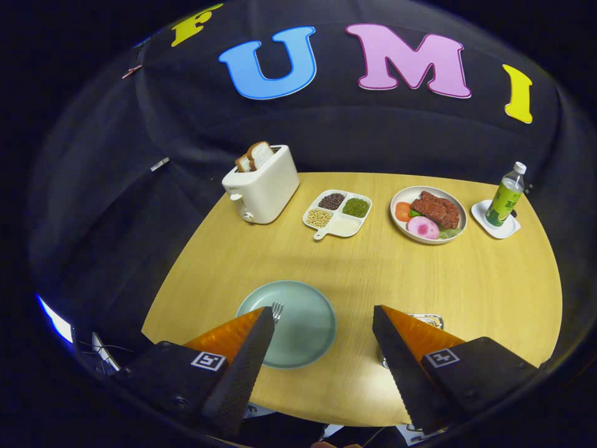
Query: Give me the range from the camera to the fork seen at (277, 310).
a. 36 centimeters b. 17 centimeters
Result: a. 36 centimeters
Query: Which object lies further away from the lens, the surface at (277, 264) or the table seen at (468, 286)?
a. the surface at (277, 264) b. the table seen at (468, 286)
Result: a. the surface at (277, 264)
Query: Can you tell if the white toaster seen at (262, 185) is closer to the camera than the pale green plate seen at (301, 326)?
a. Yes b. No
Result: b. No
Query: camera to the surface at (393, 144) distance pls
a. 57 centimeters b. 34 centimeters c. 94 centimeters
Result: a. 57 centimeters
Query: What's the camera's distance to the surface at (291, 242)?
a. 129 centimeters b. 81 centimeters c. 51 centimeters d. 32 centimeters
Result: c. 51 centimeters
